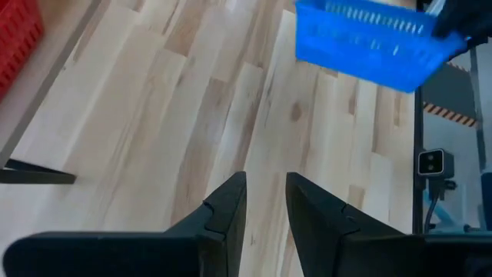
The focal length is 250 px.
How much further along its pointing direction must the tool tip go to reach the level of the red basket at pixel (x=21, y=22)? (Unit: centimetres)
8.7 centimetres
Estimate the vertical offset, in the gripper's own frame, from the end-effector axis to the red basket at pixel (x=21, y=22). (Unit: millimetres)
Up: 73 millimetres
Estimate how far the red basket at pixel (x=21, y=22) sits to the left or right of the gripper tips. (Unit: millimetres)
Left: 164 millimetres
